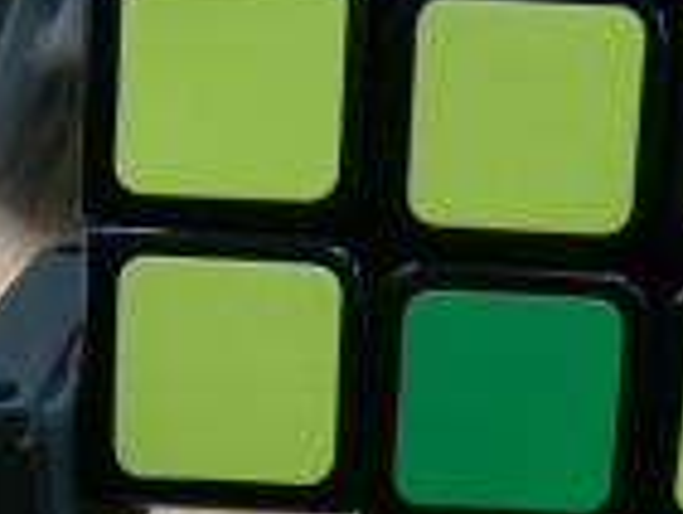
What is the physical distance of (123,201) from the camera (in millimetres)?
78

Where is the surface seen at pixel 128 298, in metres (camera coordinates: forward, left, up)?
(0.078, 0.016, -0.003)

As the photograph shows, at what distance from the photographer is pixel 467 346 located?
7.8cm

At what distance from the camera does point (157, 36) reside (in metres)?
0.08

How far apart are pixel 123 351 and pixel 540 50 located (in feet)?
0.12

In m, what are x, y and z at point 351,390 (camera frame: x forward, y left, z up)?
(0.079, -0.001, -0.010)

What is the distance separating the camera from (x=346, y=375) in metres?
0.08

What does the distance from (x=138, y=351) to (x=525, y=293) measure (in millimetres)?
29

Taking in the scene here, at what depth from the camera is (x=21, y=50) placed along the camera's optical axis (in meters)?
0.14

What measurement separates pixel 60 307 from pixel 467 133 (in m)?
0.04

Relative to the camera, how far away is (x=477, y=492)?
0.08 meters

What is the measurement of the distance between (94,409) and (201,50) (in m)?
0.03

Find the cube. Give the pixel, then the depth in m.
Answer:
[515,99], 0.076 m

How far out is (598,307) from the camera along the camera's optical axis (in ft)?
0.26

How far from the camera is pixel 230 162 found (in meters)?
0.08
